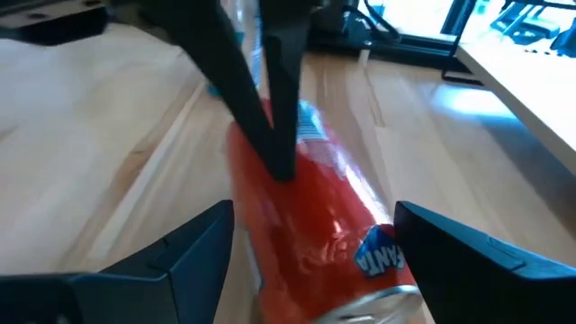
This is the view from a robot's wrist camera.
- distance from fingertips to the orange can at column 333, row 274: 2 centimetres
